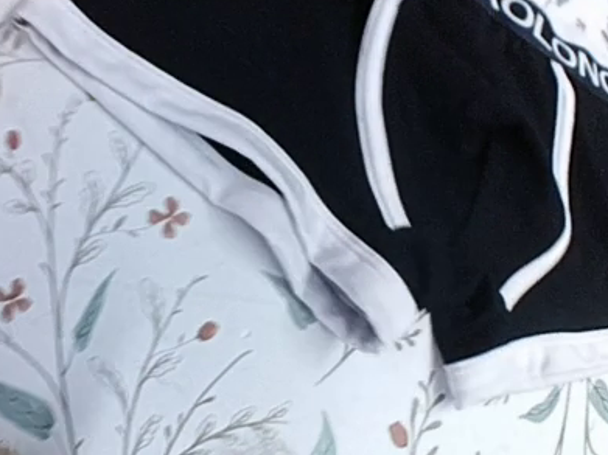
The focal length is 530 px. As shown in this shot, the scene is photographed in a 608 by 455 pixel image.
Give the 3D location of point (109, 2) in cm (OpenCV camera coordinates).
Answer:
(-7.6, -9.2, 19.0)

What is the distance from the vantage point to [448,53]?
23.8cm

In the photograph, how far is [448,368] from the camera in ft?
0.672

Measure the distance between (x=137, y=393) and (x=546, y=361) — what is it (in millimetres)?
177

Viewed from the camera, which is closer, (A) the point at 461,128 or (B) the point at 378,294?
(B) the point at 378,294

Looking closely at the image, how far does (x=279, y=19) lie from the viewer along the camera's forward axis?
0.694ft

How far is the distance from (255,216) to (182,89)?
5.6cm

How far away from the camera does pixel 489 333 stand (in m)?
0.210

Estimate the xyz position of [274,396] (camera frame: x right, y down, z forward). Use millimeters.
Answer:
(-10, 60, 180)

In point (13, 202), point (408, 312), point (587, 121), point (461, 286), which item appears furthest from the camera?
point (587, 121)

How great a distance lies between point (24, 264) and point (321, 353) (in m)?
0.110

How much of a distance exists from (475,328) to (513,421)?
0.162ft

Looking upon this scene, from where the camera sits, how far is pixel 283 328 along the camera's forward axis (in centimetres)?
18.7

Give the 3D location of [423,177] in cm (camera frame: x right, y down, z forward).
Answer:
(5.0, -2.1, 21.6)

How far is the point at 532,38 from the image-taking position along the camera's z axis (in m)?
0.264

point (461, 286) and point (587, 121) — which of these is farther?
point (587, 121)

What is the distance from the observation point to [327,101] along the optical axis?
209 millimetres

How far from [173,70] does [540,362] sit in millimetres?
200

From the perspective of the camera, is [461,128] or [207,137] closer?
[207,137]

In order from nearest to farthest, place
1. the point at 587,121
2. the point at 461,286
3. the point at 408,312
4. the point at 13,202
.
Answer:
1. the point at 13,202
2. the point at 408,312
3. the point at 461,286
4. the point at 587,121

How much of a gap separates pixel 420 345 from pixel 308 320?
48 millimetres

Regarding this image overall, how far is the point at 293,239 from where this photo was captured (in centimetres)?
19.6

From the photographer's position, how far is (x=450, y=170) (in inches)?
8.74
